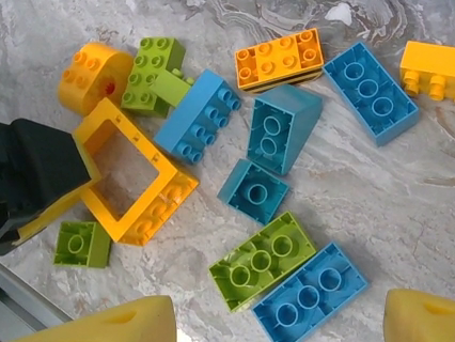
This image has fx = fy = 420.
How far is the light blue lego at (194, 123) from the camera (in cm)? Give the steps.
Actual size ≈ 6.2 cm
Edges: (172, 154), (225, 83)
Size in the image = √((225 − 172)² + (154 − 83)²) = 89 px
Distance = focal length × actual size ÷ size in the image = 420 × 6.2 ÷ 89 = 29.3 cm
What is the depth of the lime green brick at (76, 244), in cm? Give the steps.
Actual size ≈ 3.8 cm
Edges: (57, 243), (110, 246)
Size in the image = √((110 − 57)² + (246 − 243)²) = 53 px
Distance = focal length × actual size ÷ size in the image = 420 × 3.8 ÷ 53 = 30.1 cm
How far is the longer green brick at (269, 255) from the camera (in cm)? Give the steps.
Actual size ≈ 6.3 cm
Edges: (221, 292), (303, 231)
Size in the image = √((303 − 221)² + (292 − 231)²) = 102 px
Distance = focal length × actual size ÷ size in the image = 420 × 6.3 ÷ 102 = 25.9 cm
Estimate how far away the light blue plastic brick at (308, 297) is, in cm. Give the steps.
Actual size ≈ 6.3 cm
Edges: (267, 332), (350, 263)
Size in the image = √((350 − 267)² + (332 − 263)²) = 108 px
Distance = focal length × actual size ÷ size in the image = 420 × 6.3 ÷ 108 = 24.5 cm
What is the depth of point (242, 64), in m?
0.31
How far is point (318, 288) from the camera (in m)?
0.25
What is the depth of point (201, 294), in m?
0.28
